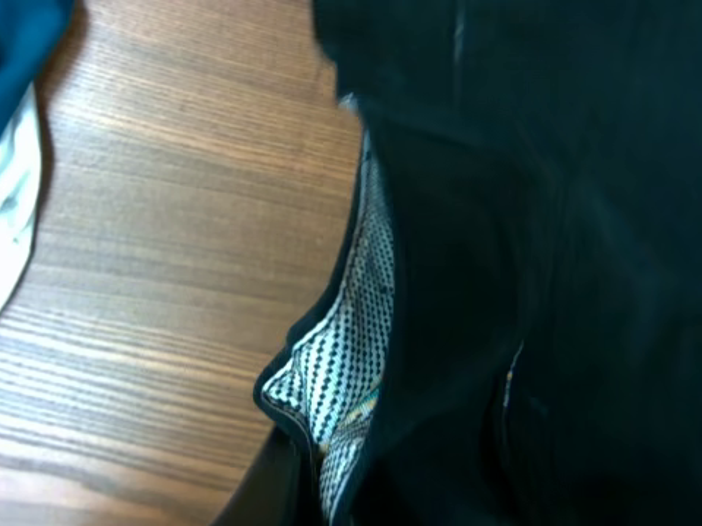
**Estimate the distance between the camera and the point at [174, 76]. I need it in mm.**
278

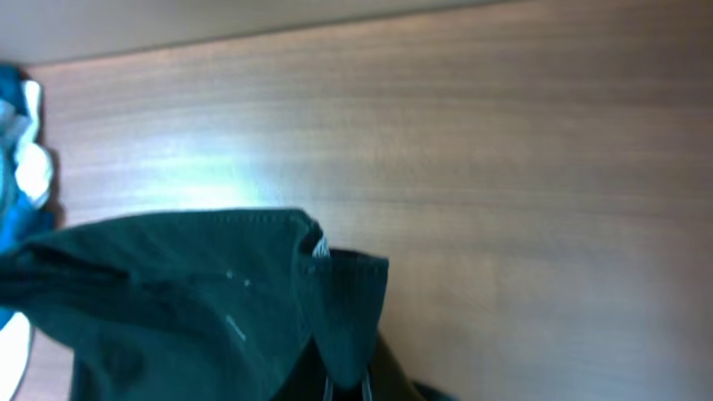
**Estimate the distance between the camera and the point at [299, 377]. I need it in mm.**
61

